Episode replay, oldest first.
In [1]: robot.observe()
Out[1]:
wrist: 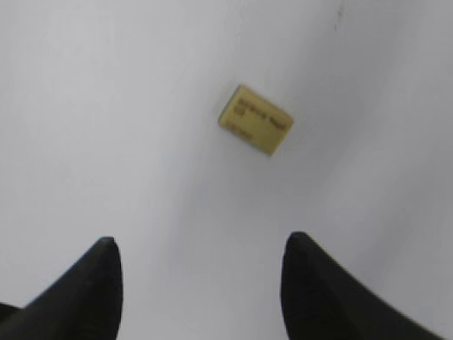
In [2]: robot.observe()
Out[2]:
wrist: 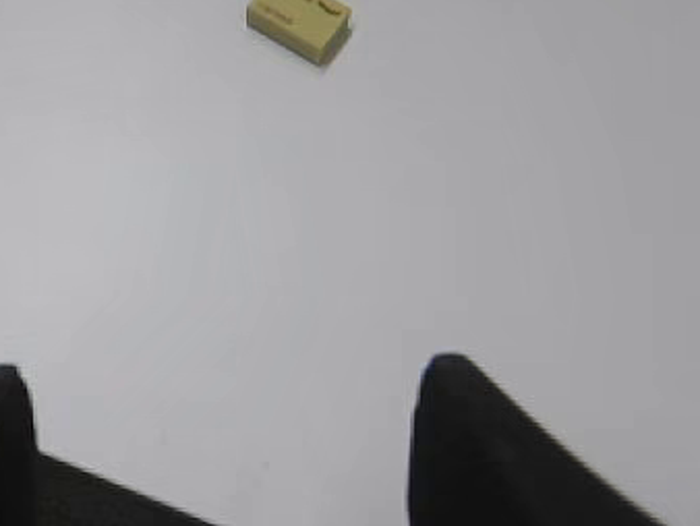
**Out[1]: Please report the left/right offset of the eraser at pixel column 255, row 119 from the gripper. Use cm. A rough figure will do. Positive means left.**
-3

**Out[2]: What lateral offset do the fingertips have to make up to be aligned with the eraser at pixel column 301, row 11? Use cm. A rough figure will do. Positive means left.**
-3

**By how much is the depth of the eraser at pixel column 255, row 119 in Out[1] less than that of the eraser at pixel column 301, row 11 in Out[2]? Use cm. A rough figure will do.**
15

